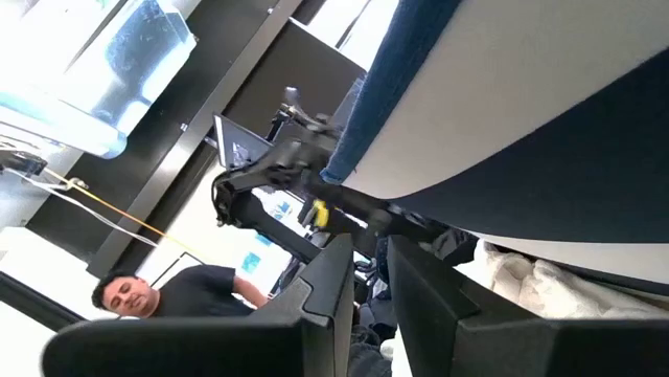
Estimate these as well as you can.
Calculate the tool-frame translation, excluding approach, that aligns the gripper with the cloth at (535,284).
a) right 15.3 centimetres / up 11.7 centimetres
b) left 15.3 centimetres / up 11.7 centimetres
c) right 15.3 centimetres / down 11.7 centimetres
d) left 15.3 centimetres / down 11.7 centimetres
c)

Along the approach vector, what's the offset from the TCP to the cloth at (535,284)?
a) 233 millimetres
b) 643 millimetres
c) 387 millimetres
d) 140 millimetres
d)

